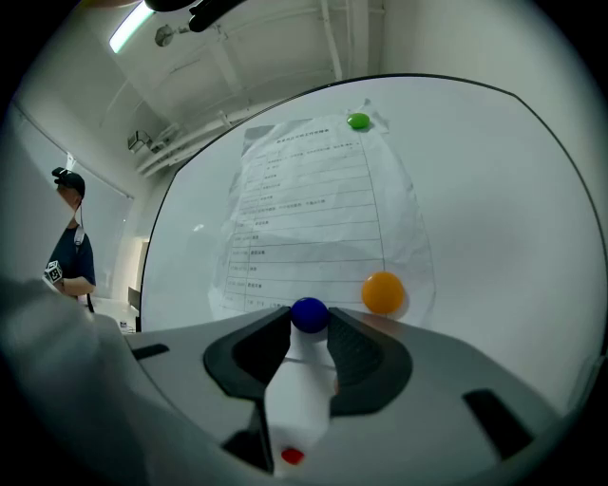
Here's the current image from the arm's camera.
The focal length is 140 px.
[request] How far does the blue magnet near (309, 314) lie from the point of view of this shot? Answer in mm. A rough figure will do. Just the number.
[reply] 108
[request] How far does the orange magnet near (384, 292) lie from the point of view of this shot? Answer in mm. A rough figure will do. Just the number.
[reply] 88
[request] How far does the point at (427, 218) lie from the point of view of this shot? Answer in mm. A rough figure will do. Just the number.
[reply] 97
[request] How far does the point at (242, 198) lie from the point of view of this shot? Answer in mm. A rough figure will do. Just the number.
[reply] 171
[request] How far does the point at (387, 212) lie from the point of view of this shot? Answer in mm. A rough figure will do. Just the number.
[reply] 110
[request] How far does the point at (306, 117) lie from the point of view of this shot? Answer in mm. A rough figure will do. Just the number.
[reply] 194
